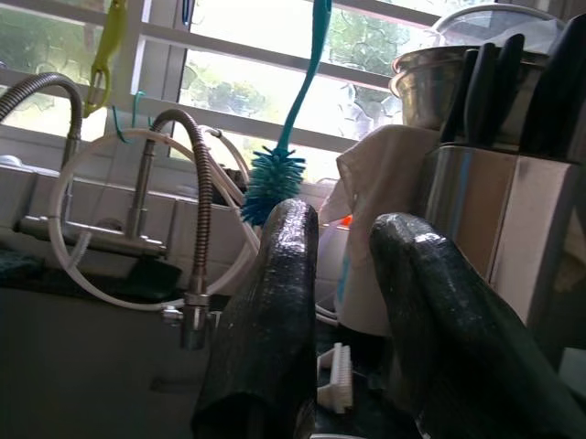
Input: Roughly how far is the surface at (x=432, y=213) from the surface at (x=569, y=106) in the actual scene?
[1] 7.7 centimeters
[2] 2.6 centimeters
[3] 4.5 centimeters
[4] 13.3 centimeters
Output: [4] 13.3 centimeters
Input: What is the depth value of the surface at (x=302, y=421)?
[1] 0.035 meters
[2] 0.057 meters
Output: [2] 0.057 meters
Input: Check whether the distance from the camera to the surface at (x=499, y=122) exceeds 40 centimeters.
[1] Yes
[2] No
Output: [2] No
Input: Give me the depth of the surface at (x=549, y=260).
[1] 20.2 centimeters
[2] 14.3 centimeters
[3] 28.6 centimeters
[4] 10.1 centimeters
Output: [3] 28.6 centimeters
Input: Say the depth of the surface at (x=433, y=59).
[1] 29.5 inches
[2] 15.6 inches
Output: [2] 15.6 inches
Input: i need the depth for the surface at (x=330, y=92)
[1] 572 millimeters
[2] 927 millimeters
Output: [1] 572 millimeters
